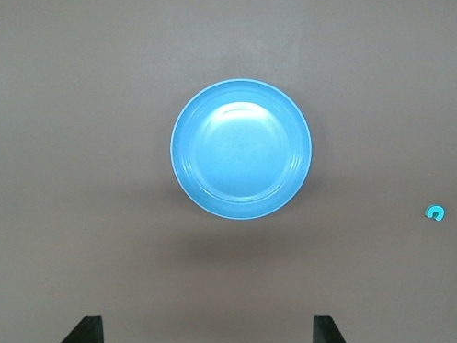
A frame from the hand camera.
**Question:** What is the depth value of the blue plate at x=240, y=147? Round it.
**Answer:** around 52 centimetres

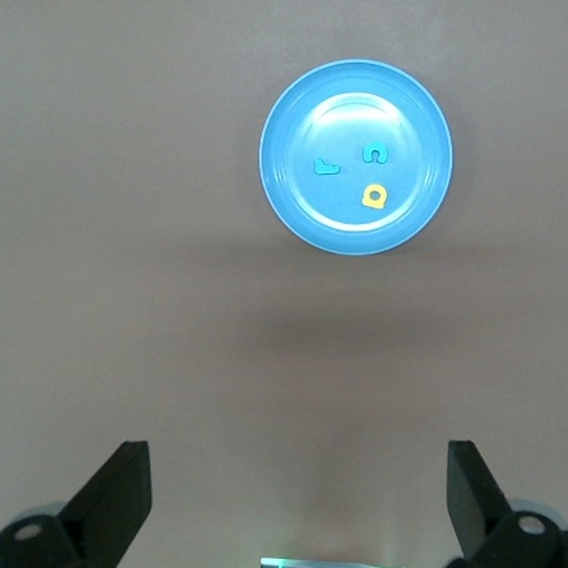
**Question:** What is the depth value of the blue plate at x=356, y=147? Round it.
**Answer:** around 53 centimetres

